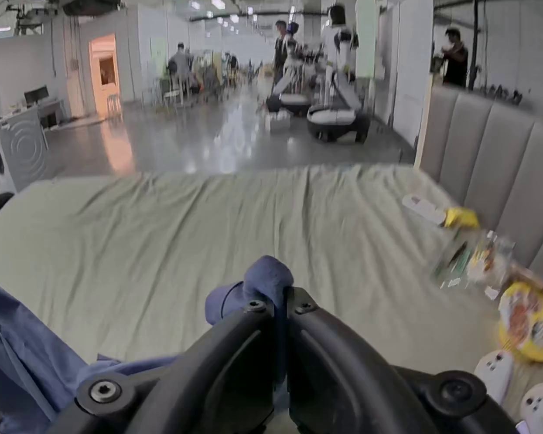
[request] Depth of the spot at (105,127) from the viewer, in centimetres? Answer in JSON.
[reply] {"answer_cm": 430.1}
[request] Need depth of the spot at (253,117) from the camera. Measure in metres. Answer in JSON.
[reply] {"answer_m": 3.942}
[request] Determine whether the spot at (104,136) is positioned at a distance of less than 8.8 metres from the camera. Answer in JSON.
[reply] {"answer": true}
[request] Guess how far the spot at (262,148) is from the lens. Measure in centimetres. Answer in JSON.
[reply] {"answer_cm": 262.9}
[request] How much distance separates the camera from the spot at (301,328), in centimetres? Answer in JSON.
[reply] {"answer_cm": 8.3}
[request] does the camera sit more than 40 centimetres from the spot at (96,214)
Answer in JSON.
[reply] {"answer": true}
